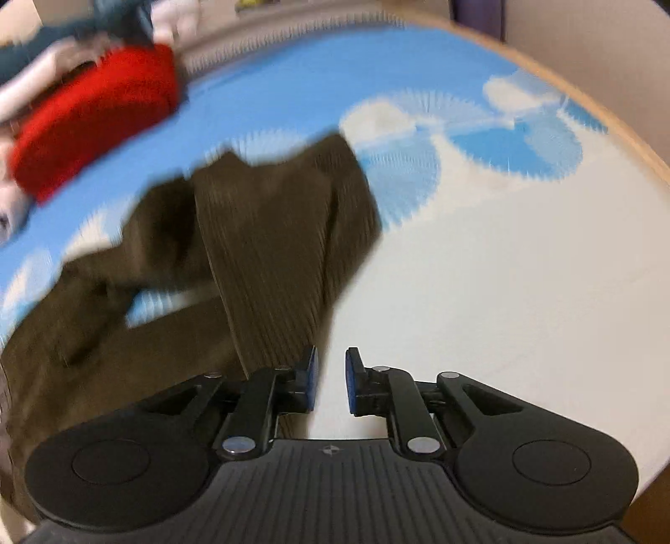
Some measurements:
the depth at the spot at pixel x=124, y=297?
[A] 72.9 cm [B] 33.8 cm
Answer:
B
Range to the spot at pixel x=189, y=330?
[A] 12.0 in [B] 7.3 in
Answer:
A
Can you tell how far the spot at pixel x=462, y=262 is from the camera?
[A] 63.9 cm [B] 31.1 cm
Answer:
B
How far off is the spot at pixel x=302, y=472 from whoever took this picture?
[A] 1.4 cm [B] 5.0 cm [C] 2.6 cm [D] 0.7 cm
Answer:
B
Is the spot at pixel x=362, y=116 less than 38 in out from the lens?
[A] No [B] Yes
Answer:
B
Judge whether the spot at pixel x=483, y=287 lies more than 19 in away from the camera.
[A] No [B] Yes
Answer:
A
